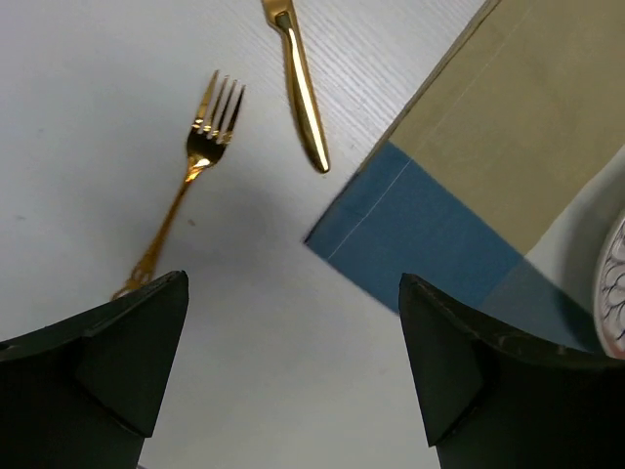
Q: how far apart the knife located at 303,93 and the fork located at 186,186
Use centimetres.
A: 10.4
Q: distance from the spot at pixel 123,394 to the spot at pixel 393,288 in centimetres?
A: 23.4
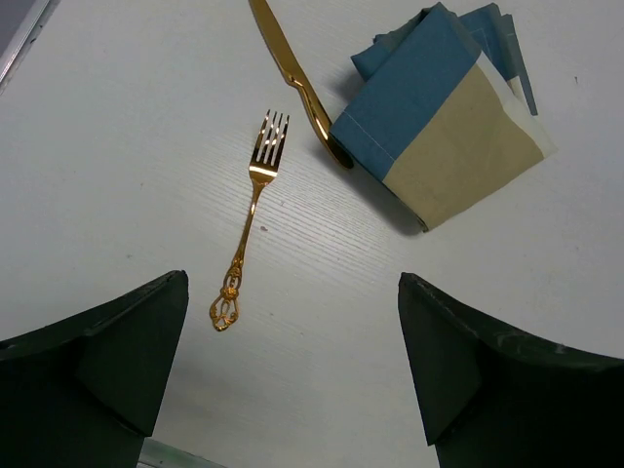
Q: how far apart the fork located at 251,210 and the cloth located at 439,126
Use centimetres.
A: 18.9
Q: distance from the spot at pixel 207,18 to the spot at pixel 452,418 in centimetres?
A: 39.3
